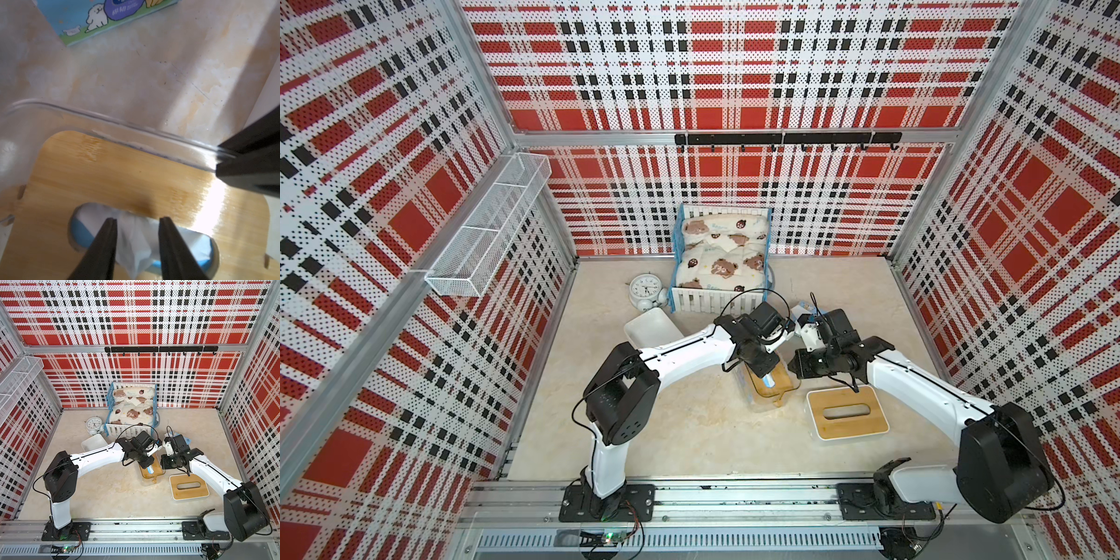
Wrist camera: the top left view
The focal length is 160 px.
- Does reaching the wooden lid at x=116, y=174 mean moving the hand left or right?
- Left.
- How far does the TCP still need to travel forward to reach the level of the wooden lid at x=116, y=174?
- About 0.7 inches.
- Is moving up or moving down in the wrist cam view what aims the gripper at the wooden lid at x=116, y=174?
- Up.
